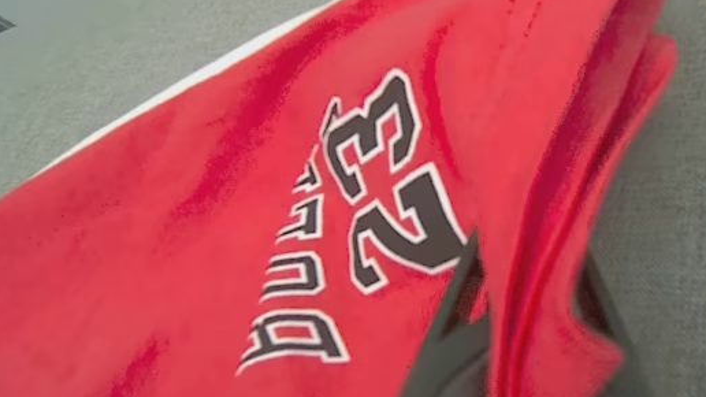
Question: Depth comparison between pixel (x=75, y=45) and pixel (x=671, y=207): which is farther? Tell me briefly.
Answer: Pixel (x=75, y=45), by depth.

Question: How much distance separates the camera from pixel (x=703, y=252)? Answer in a sentence.
Answer: I'd say 11.3 cm.

Question: Judging from the image, how far is pixel (x=613, y=258) from pixel (x=671, y=207)? Answer in a sentence.
Answer: It's about 1.5 cm.

Question: Pixel (x=634, y=253) is less than 20 cm from camera, true? (Y/N)
Answer: Y

Question: Which would the camera see as farther away: pixel (x=613, y=258) or pixel (x=51, y=73)? Answer in a sentence.
Answer: That's pixel (x=51, y=73).

Question: What depth does the camera see pixel (x=698, y=334) at? Answer in a sentence.
Answer: It's about 10.8 cm away.

Question: Now find how far pixel (x=51, y=73) is from pixel (x=634, y=253). Answer in a sentence.
Answer: I'd say 30.2 cm.

